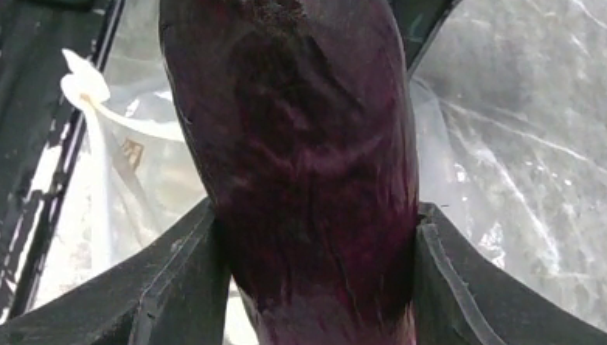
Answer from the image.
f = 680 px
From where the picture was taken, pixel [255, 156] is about 113 millimeters away.
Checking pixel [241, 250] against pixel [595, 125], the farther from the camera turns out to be pixel [595, 125].
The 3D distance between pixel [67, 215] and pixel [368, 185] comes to 334 millimeters.
